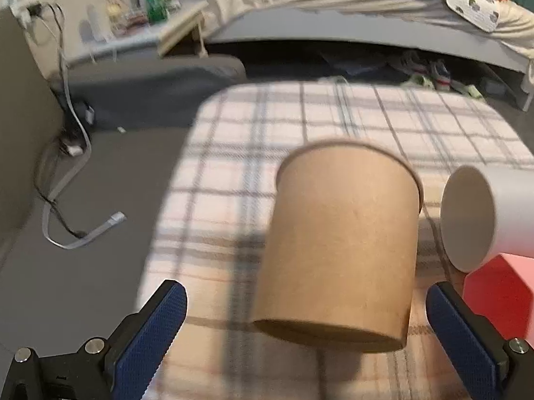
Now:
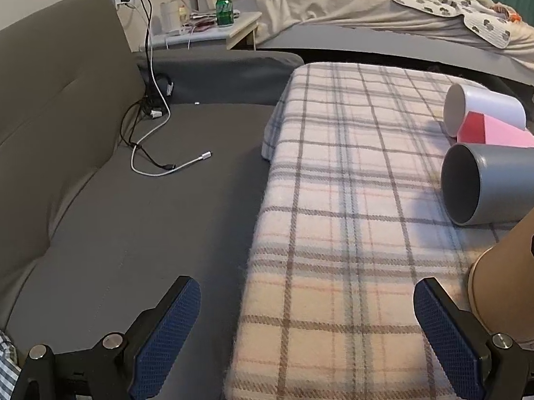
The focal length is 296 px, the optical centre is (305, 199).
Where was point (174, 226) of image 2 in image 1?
[89, 325]
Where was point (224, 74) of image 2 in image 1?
[146, 94]
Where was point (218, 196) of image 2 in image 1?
[133, 283]
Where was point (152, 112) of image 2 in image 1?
[71, 150]
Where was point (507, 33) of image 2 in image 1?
[495, 15]
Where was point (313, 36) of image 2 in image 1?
[269, 24]
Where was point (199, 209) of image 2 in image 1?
[113, 302]
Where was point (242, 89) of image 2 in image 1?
[169, 111]
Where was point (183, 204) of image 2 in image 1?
[96, 294]
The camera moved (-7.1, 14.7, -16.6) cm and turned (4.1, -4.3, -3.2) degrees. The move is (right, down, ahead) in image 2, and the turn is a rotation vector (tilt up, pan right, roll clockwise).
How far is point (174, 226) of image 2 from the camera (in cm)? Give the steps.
Match in image 1: (89, 325)
Lens distortion: too large to triangulate
Estimated depth ≈ 50.3 cm
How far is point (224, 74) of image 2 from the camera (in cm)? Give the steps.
Match in image 1: (146, 94)
Lens distortion: too large to triangulate
Estimated depth ≈ 78.5 cm
